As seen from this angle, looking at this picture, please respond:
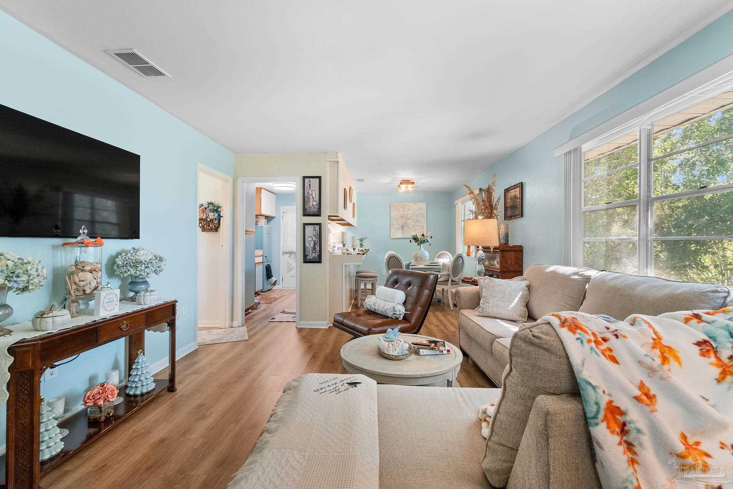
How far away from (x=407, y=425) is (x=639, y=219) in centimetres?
256

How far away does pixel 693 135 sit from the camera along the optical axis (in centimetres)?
207

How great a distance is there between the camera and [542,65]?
2.28 meters

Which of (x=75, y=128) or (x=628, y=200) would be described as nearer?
(x=75, y=128)

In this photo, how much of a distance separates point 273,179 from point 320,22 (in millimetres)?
2840

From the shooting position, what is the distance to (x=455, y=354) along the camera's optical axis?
2070 mm

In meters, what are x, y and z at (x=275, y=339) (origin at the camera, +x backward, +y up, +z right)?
(-3.88, -1.19, -1.14)

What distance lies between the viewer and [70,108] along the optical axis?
2.13 metres

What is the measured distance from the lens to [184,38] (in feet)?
6.59

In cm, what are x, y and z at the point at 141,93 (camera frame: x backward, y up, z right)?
(-273, 133, -198)

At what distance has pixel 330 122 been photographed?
3.36m

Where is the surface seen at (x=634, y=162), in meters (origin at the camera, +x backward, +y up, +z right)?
(-2.55, 0.68, 2.20)

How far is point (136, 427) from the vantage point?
2.05m

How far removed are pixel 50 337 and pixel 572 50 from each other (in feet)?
11.7

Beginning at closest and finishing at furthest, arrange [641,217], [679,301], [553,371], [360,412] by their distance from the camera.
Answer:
[553,371] → [360,412] → [679,301] → [641,217]

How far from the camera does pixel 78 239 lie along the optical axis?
207cm

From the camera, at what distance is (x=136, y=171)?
266cm

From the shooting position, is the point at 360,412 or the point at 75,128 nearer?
the point at 360,412

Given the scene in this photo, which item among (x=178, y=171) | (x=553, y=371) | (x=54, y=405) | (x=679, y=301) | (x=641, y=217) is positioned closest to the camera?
(x=553, y=371)

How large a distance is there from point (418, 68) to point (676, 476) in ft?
8.13

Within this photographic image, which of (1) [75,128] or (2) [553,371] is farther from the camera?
(1) [75,128]

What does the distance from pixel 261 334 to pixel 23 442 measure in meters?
2.62

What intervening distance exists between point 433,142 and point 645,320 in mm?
3576
